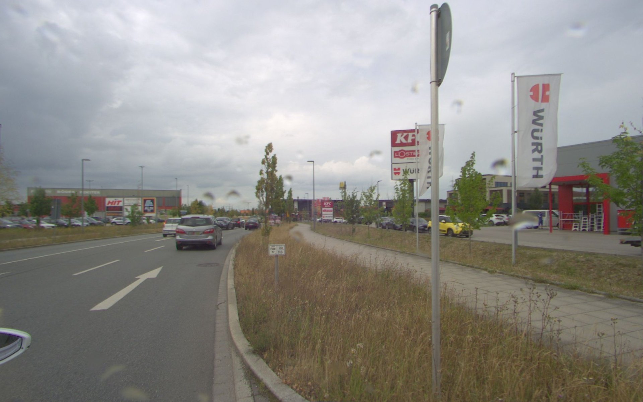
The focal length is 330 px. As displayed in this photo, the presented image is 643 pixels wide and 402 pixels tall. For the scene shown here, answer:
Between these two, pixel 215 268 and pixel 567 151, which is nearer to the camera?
pixel 215 268

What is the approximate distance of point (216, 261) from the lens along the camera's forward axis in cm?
1096

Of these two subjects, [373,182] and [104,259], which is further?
[373,182]

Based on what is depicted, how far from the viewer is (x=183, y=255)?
41.1 feet

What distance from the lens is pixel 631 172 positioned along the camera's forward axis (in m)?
8.55

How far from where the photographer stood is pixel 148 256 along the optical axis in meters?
12.1

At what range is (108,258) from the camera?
11586 millimetres

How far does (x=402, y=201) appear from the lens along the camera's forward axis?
21896 millimetres

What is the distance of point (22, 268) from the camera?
30.7 feet

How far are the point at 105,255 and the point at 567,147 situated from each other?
31646 millimetres

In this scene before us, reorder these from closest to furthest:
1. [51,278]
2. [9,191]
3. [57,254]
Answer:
1. [51,278]
2. [57,254]
3. [9,191]

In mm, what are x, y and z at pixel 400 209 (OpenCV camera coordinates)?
(5175, 124, 21768)

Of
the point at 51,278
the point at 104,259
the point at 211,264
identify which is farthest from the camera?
the point at 104,259

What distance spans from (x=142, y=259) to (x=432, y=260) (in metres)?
9.46

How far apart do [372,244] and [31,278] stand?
1147 centimetres

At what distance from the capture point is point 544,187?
12002mm

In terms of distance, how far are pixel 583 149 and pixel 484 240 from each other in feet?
37.8

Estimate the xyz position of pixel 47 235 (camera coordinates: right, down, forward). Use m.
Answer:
(-19.52, 1.89, 23.34)

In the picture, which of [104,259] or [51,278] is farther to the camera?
[104,259]

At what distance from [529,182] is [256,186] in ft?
44.3

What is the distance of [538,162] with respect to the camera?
1184cm

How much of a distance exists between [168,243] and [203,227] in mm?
5264

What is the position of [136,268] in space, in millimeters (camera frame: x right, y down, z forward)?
(-5340, 1698, 9450)
